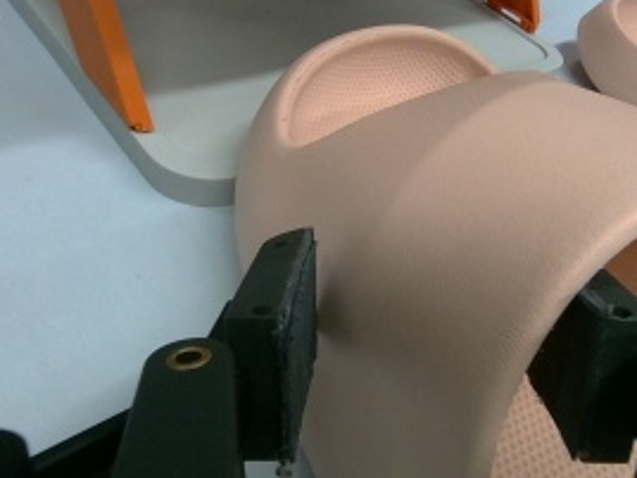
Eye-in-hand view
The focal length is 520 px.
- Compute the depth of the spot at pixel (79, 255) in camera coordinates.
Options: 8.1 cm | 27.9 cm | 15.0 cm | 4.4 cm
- 15.0 cm
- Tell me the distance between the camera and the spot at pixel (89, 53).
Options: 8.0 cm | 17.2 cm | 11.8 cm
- 17.2 cm
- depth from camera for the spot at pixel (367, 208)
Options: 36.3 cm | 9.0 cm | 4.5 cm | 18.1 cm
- 9.0 cm
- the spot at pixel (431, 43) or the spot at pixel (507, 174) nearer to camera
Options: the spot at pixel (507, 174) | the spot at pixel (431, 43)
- the spot at pixel (507, 174)
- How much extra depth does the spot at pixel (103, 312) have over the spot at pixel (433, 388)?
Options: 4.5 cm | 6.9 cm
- 6.9 cm
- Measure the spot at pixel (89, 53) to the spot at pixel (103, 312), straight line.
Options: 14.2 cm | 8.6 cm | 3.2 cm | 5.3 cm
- 8.6 cm
